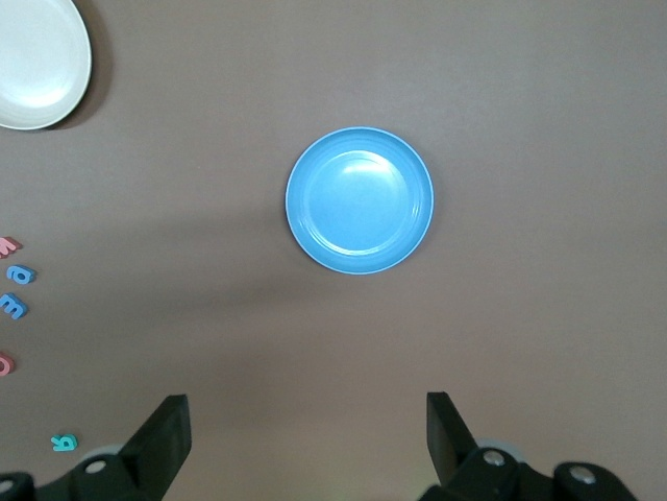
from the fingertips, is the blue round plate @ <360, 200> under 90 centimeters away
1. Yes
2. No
1.
